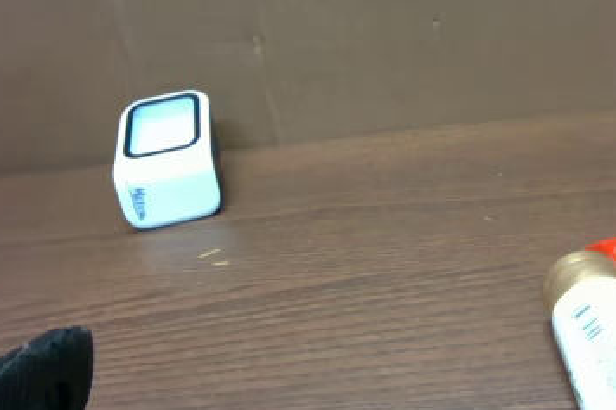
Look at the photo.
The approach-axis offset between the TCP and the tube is 13.9 cm.
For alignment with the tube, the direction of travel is right.
